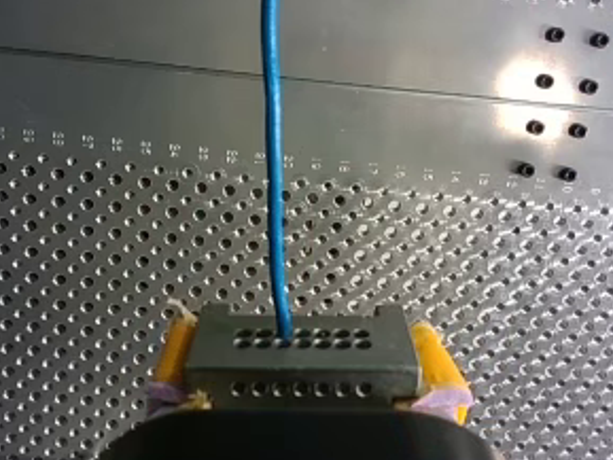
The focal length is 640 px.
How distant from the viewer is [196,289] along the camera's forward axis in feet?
1.570

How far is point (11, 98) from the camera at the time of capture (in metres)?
0.433

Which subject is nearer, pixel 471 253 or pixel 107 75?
pixel 107 75

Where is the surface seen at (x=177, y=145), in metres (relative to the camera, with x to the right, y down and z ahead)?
(-0.090, -0.059, 0.445)

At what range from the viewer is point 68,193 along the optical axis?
17.82 inches

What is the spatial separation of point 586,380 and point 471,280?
5.04 inches

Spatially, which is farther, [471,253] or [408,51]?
[471,253]

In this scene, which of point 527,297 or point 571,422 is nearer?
point 527,297

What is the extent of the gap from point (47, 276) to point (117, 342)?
0.072 metres

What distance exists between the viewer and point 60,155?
0.445m

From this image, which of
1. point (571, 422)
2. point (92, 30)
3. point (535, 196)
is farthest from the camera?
point (571, 422)

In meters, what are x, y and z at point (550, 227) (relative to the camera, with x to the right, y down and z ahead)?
(0.177, -0.001, 0.469)

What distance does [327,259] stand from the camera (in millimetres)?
471

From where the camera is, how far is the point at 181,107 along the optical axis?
1.436 ft

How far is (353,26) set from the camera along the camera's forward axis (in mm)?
426

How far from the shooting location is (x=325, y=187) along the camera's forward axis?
457 millimetres

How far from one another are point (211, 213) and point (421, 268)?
6.30 inches

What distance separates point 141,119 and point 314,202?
0.439 feet

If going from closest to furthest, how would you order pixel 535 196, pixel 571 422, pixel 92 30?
pixel 92 30, pixel 535 196, pixel 571 422

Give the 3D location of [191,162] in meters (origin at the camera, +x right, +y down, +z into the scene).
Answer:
(-0.081, -0.048, 0.449)

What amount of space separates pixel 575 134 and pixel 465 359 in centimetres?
18.4

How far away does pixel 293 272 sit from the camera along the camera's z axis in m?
0.473

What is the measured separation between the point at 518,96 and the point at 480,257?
0.384ft
